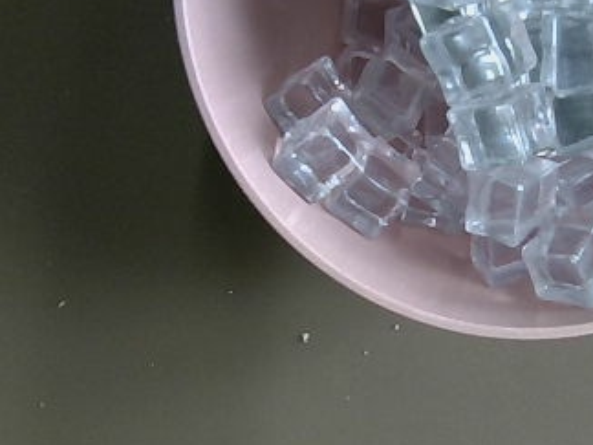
How far is the surface at (63, 345) from where the picture was taken, in centimeters? Digits only.
36.3
How far does the surface at (50, 281) lie from the point of view of this shot, in centimeters? Digits only.
36.2
Guess how far the surface at (346, 70) is from the lens. Use centimeters. Digits only.
30.6
